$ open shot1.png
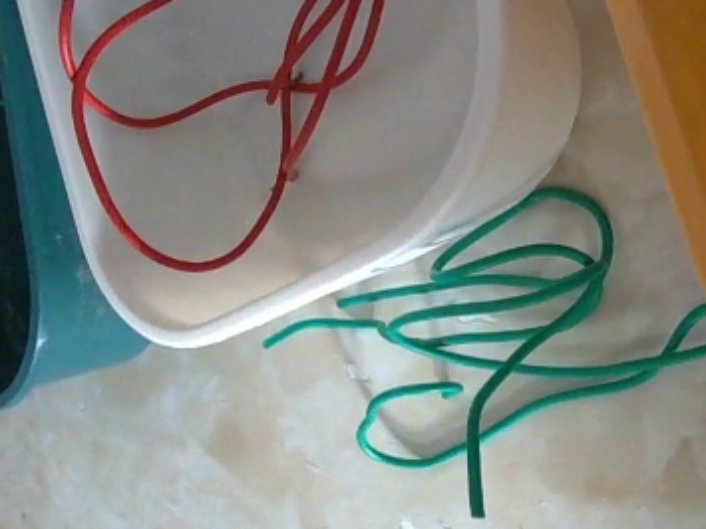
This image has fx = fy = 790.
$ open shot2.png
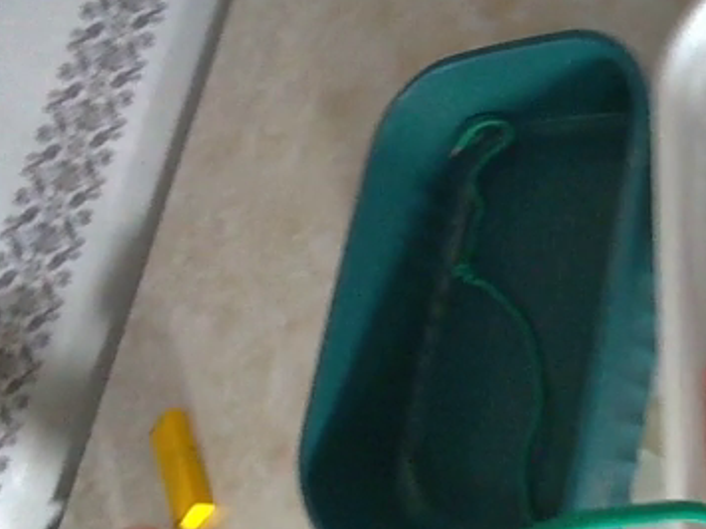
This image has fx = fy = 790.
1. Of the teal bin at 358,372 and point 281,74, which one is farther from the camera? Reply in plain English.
Point 281,74 is farther.
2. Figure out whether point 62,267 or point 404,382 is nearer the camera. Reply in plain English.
Point 404,382 is nearer the lens.
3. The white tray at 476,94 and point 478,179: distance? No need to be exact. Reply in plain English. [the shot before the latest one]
Approximately 0.02 metres.
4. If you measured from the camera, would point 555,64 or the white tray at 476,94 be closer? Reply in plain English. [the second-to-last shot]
The white tray at 476,94 sits closer.
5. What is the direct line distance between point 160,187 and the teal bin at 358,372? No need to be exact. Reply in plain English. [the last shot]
Around 0.45 metres.
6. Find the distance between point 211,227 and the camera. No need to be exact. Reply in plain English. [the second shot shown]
0.66 metres, roughly.
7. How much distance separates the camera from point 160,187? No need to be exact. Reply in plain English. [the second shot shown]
It's 0.79 metres away.
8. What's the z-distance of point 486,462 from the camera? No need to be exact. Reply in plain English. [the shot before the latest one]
That's 0.24 metres.
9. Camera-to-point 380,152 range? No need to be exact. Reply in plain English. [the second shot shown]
Around 0.41 metres.
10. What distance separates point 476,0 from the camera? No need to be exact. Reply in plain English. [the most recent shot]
Around 0.49 metres.
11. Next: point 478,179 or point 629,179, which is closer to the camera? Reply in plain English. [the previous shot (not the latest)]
Going with point 478,179.
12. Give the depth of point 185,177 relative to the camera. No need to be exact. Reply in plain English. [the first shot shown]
Close to 0.28 metres.
